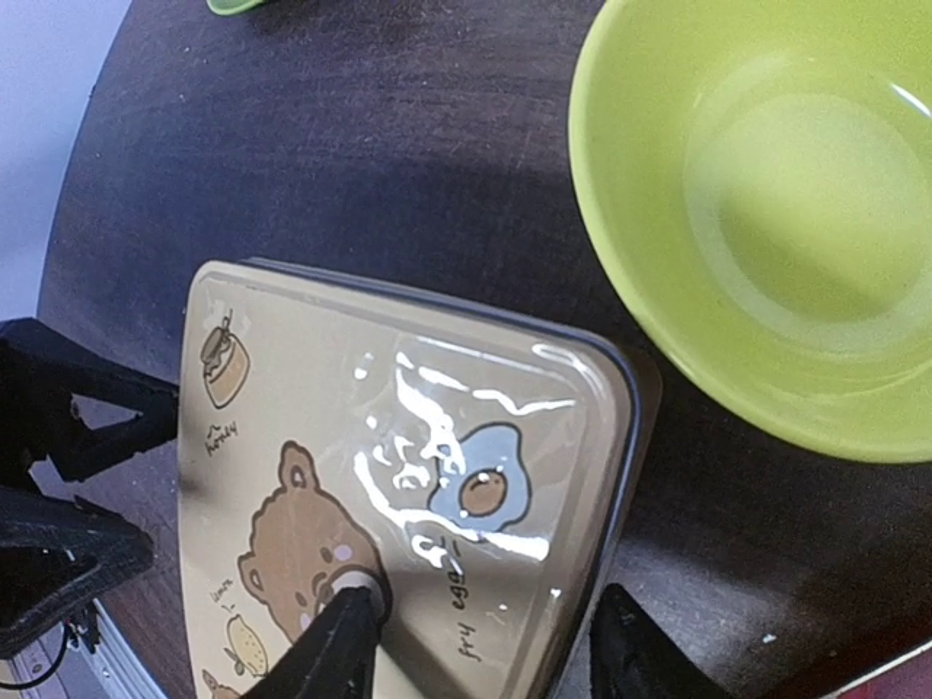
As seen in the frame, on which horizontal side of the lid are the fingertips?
right
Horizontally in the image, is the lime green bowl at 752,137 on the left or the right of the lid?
right
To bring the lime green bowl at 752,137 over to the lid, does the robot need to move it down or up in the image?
down
